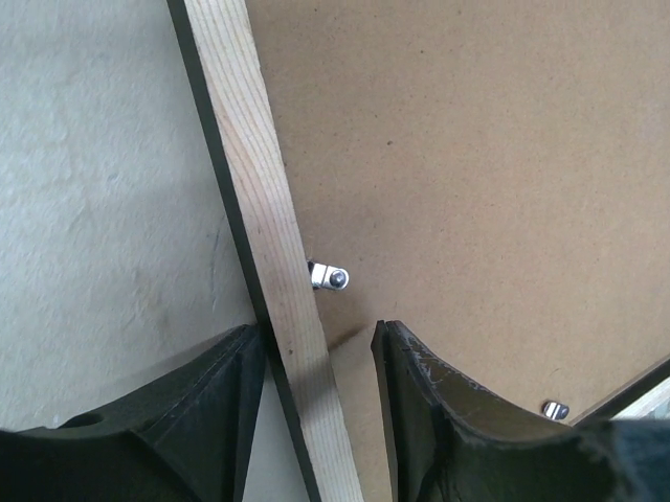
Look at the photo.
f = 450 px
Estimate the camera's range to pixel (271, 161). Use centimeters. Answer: Depth: 13.3 cm.
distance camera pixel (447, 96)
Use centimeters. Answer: I'd say 16.3 cm.
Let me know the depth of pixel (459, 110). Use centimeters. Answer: Somewhere near 16.7 cm.
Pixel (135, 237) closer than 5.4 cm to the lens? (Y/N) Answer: N
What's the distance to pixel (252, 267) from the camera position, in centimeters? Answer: Depth: 13.8 cm.
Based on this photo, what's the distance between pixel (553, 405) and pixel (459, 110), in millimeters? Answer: 156 mm or so.
